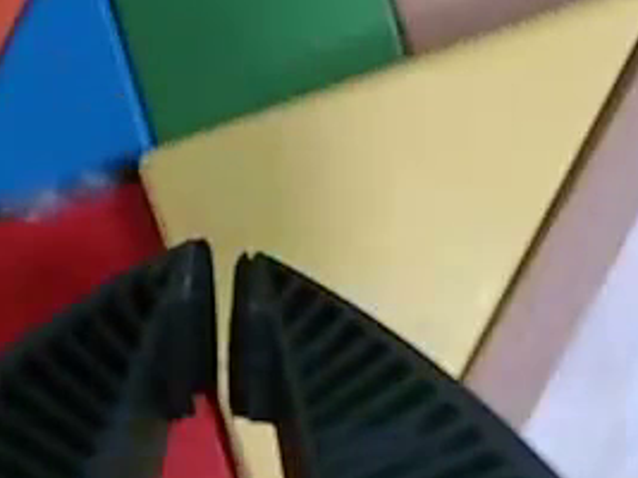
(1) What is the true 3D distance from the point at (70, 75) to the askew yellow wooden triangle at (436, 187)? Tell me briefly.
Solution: roughly 5 cm
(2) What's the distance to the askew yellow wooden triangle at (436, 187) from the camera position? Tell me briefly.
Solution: Roughly 15 cm.
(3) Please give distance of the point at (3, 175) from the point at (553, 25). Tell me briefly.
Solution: 8 cm or so.
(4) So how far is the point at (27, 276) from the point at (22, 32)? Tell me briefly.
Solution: Just about 3 cm.
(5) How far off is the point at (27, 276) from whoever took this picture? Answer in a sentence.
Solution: It's 14 cm away.
